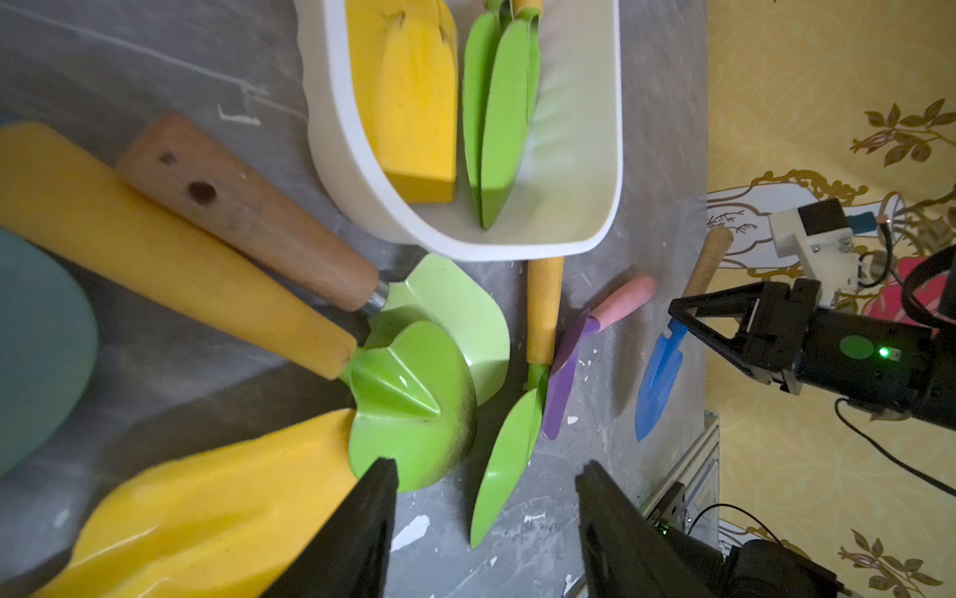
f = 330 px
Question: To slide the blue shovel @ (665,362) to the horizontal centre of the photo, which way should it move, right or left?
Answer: left

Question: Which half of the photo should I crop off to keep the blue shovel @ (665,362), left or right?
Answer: left

